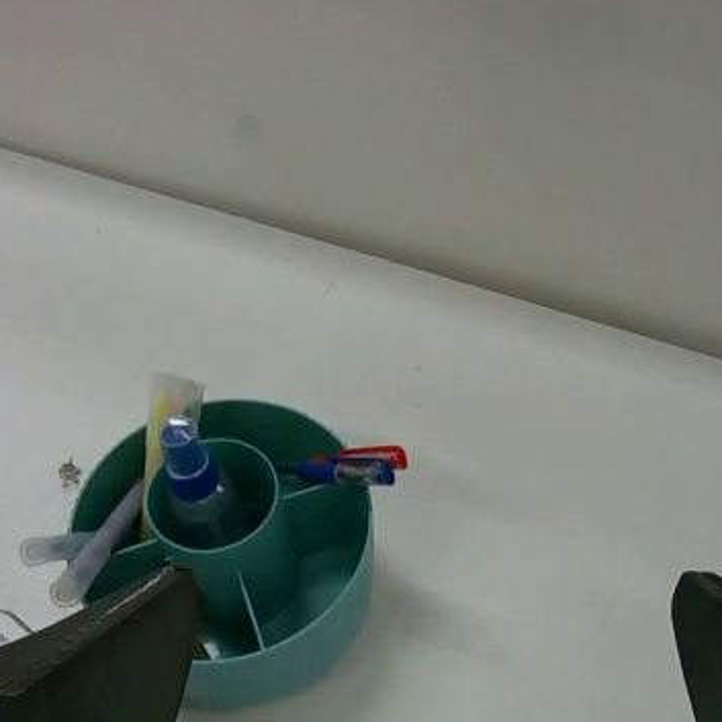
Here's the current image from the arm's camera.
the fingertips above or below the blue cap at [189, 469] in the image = below
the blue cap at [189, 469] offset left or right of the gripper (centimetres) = left 10.8
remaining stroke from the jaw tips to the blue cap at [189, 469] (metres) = 0.153
